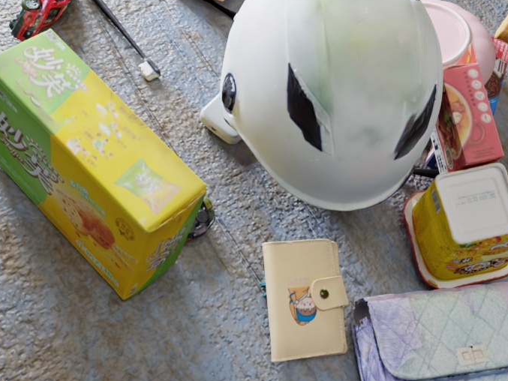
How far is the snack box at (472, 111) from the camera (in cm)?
75.4
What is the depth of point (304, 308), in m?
0.677
